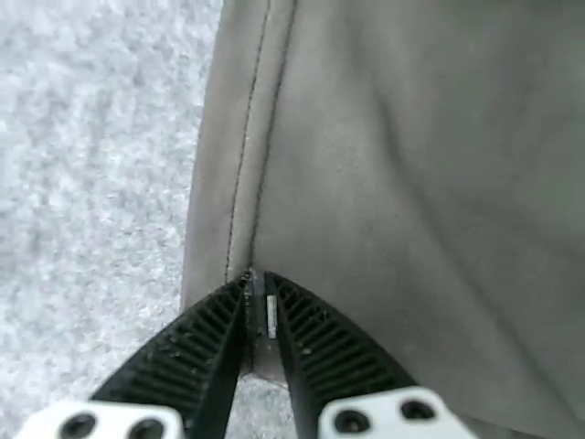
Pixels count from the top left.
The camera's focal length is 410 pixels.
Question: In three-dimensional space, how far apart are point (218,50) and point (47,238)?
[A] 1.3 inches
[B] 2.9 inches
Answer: B

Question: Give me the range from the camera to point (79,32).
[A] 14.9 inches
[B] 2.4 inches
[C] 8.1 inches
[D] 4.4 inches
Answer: D

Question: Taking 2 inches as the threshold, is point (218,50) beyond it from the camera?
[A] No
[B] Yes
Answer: B

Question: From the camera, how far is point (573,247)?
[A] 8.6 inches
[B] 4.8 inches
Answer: B

